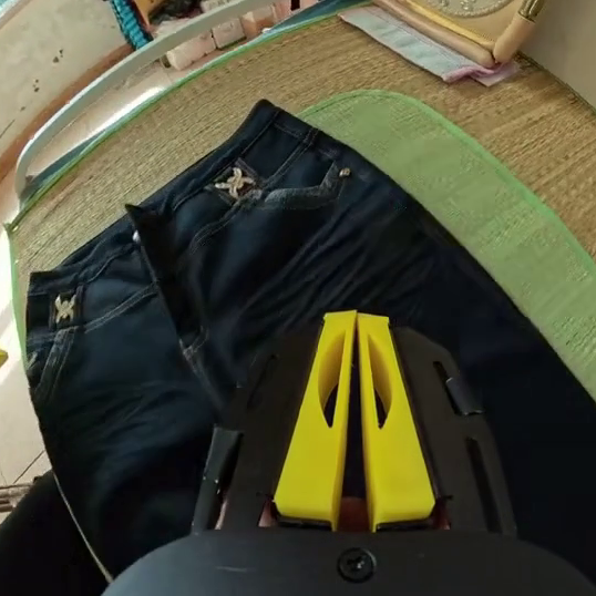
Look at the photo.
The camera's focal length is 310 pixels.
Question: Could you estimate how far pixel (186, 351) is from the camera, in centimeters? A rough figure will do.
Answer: About 30 centimeters

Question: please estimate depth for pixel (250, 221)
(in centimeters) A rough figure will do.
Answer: About 33 centimeters

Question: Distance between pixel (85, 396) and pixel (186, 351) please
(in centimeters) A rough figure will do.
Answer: About 16 centimeters

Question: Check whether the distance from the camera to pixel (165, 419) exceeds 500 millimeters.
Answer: No

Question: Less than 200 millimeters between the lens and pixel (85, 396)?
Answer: No

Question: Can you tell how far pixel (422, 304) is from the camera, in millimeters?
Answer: About 271 millimeters

